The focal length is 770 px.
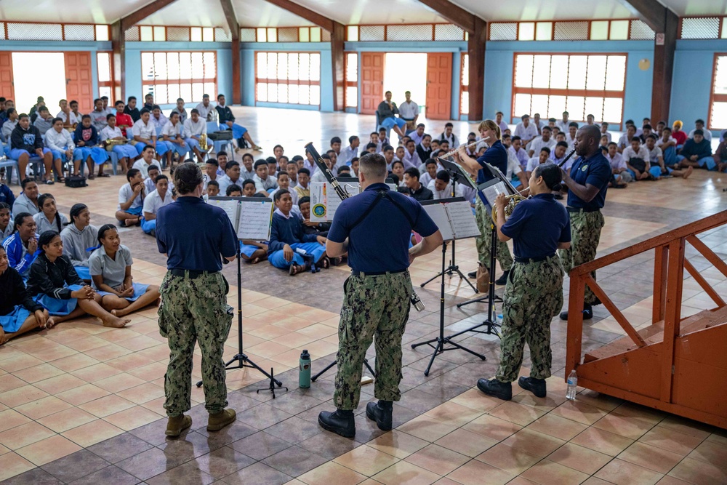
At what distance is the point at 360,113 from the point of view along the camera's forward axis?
28.4 m

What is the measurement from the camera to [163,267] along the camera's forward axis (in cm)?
888

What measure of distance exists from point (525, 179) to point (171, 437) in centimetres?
884

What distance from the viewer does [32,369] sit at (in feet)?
19.5

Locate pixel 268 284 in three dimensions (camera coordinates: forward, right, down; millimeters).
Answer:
(8273, -1024, 455)

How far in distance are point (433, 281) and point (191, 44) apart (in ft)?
76.2

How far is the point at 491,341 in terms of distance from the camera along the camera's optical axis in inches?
259

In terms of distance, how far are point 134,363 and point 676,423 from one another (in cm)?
400

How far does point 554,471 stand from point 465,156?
3484 mm

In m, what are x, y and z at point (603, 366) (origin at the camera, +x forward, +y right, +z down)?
(5.30, 1.66, 0.86)

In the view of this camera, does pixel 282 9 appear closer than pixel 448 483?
No

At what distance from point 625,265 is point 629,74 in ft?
49.3

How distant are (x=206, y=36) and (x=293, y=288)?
2394 cm

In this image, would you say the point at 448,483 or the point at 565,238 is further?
the point at 565,238

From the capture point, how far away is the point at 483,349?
6402mm

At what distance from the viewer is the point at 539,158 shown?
44.8 ft

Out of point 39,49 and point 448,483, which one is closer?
point 448,483

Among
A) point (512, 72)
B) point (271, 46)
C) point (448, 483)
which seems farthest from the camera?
point (271, 46)

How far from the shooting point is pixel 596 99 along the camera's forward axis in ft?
76.4

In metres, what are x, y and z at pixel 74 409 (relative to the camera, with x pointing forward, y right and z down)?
(5.21, -1.96, 1.14)

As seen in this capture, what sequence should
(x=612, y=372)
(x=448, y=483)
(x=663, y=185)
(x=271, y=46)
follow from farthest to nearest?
1. (x=271, y=46)
2. (x=663, y=185)
3. (x=612, y=372)
4. (x=448, y=483)

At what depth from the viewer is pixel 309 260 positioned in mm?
8805

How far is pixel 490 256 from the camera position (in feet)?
25.0
